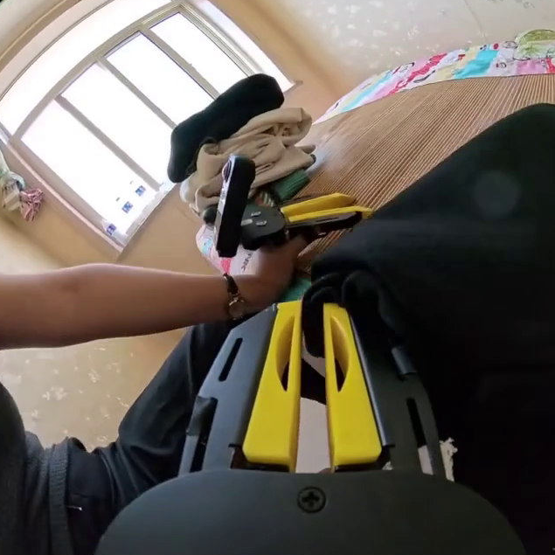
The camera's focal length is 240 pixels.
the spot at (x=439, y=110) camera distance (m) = 0.423
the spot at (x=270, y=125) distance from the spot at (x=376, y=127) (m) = 0.285
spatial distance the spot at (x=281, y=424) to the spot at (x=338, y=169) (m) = 0.565
